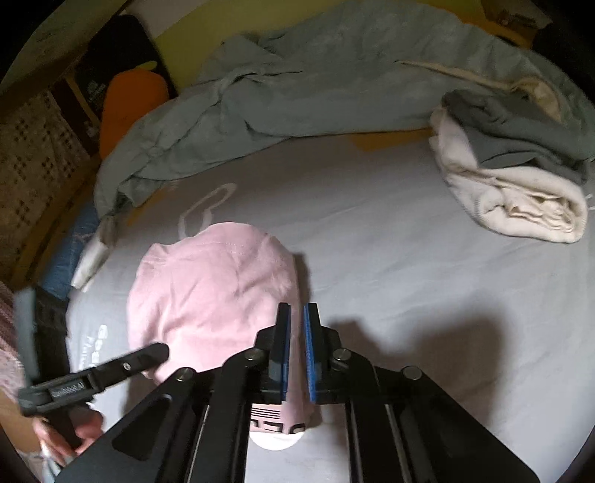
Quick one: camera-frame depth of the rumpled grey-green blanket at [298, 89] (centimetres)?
Around 34.0cm.
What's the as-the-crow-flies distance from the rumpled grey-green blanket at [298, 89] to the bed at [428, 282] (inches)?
Estimated: 15.0in.
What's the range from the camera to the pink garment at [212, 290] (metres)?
0.147m or so.
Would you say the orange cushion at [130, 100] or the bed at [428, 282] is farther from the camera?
The orange cushion.
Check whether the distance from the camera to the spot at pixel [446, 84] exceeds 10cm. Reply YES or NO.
YES
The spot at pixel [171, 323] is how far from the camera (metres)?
0.143m or so.
